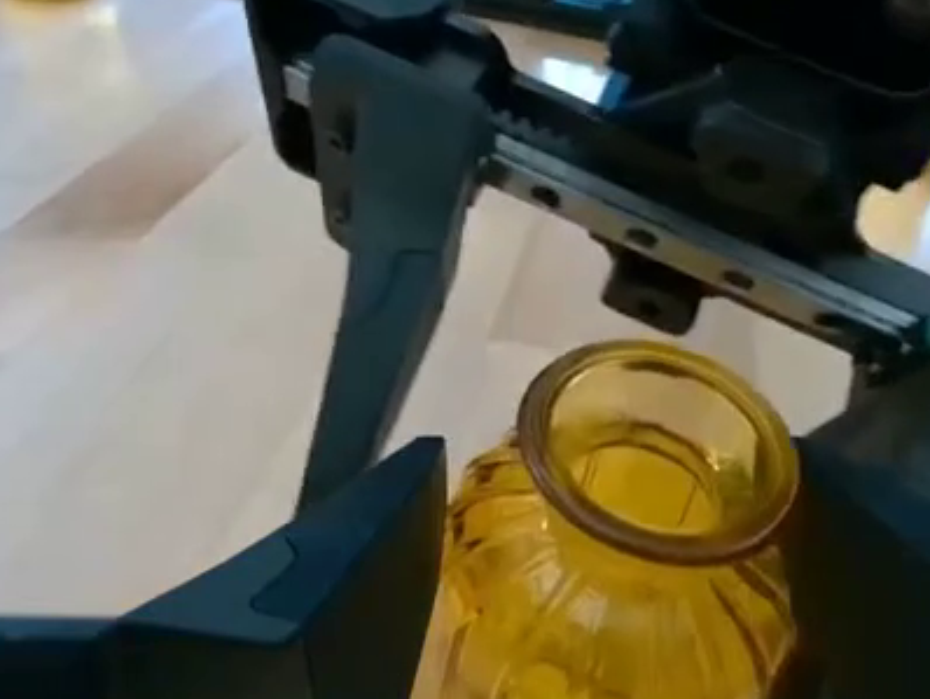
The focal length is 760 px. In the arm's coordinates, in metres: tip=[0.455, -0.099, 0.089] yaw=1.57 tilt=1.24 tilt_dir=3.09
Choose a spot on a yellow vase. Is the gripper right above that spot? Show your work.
Yellow vase: at (608, 641)
Spot straight below the gripper: (604, 466)
Gap right in the image ≈ 0.001 m
Gap up in the image ≈ -0.022 m
Image right, in the arm's axes = (cos(yaw), sin(yaw)) = (cos(1.57), sin(1.57)) = (0.001, 1.000)
Image up, in the arm's axes = (-sin(yaw), cos(yaw)) = (-1.000, 0.001)
Move = gap right × image right + gap up × image up = 0.001 × (0.001, 1.000) + (-0.022) × (-1.000, 0.001) = (0.022, 0.001) m
Goal = tip + move = (0.455, -0.099) + (0.022, 0.001) = (0.477, -0.098) m
Distance to move = √(0.022² + 0.001²) = 0.022 m
Lined up (within 0.02 m)? 0.022 ≥ 0.02, so no
